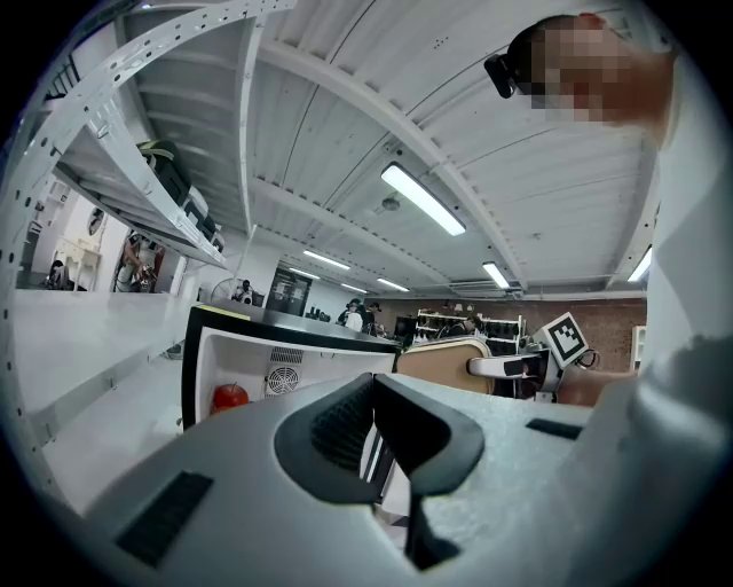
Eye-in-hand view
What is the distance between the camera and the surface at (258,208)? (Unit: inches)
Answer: about 115.5 in
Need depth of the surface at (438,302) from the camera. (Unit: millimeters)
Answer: about 4739 mm
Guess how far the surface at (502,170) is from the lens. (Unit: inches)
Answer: about 48.1 in
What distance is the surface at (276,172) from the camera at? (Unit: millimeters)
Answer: about 1987 mm
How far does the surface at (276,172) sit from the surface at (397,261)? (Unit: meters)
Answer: about 3.006 m
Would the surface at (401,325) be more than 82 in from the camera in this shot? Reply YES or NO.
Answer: YES
